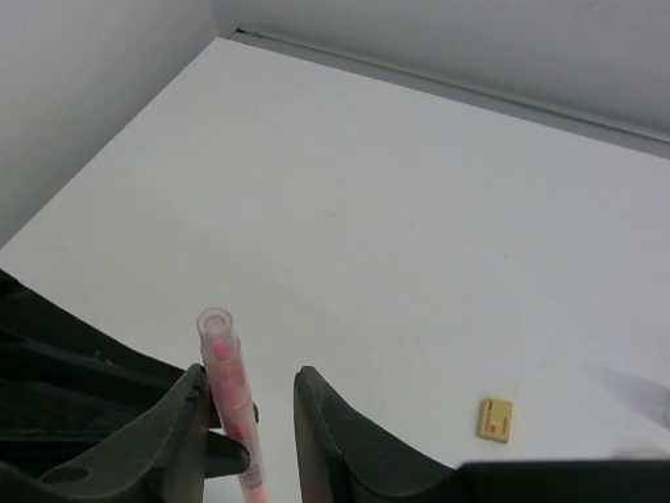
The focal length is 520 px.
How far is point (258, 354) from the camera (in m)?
0.502
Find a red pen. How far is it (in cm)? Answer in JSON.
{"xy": [238, 418], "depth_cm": 15.0}
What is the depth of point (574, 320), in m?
0.453
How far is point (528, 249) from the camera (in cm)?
49.9
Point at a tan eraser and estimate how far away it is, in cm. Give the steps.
Position in the image: (495, 418)
Edges: (493, 440), (498, 400)
Size in pixels = sqrt((498 - 493)^2 + (440 - 400)^2) = 40 px
True size ≈ 3.3 cm
Depth = focal length * true size / size in pixels = 520 * 3.3 / 40 = 42.9 cm
